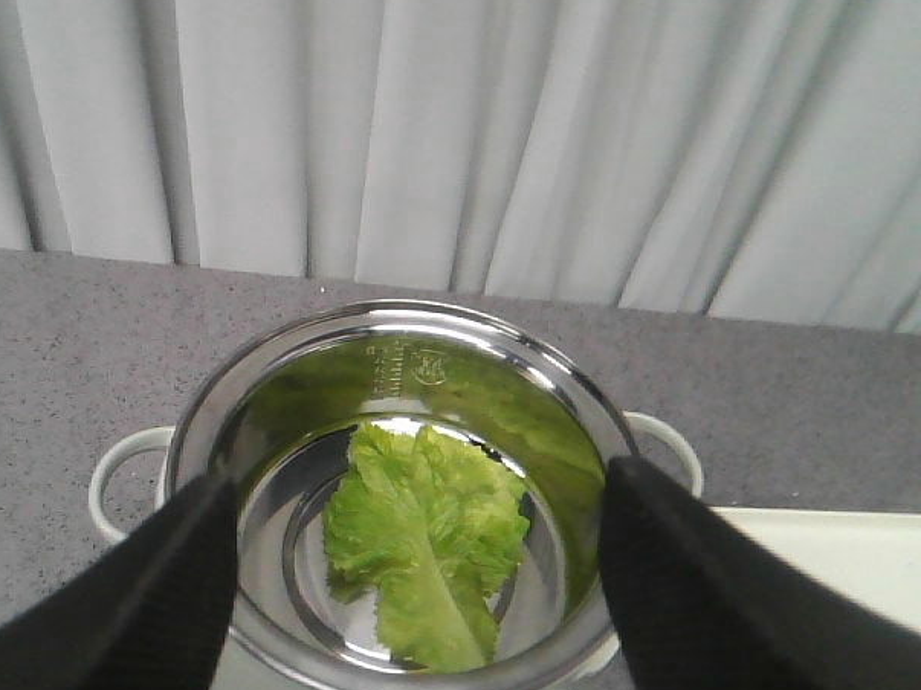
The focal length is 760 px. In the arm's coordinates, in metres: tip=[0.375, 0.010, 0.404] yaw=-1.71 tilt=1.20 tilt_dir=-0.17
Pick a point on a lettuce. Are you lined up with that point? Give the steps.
Lettuce: at (423, 521)
Going straight down, the gripper lands: below the picture
Gap right in the picture ≈ 0.033 m
Gap up in the picture ≈ 0.160 m
Picture right, in the arm's axes = (cos(yaw), sin(yaw)) = (cos(-1.71), sin(-1.71)) = (-0.139, -0.990)
Picture up, in the arm's axes = (-sin(yaw), cos(yaw)) = (0.990, -0.139)
Move = gap right × picture right + gap up × picture up = 0.033 × (-0.139, -0.990) + 0.160 × (0.990, -0.139) = (0.154, -0.055) m
Target = tip + move = (0.375, 0.010) + (0.154, -0.055) = (0.529, -0.045) m
Distance to move = √(0.154² + (-0.055)²) = 0.164 m
Lined up (within 0.02 m)? 0.164 ≥ 0.02, so no
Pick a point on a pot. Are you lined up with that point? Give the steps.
Pot: at (271, 422)
Going straight down, the gripper lands: below the picture
Gap right in the picture ≈ -0.055 m
Gap up in the picture ≈ 0.208 m
Picture right, in the arm's axes = (cos(yaw), sin(yaw)) = (cos(-1.71), sin(-1.71)) = (-0.139, -0.990)
Picture up, in the arm's axes = (-sin(yaw), cos(yaw)) = (0.990, -0.139)
Move = gap right × picture right + gap up × picture up = -0.055 × (-0.139, -0.990) + 0.208 × (0.990, -0.139) = (0.214, 0.026) m
Target = tip + move = (0.375, 0.010) + (0.214, 0.026) = (0.589, 0.036) m
Distance to move = √(0.214² + 0.026²) = 0.216 m
Lined up (within 0.02 m)? 0.216 ≥ 0.02, so no
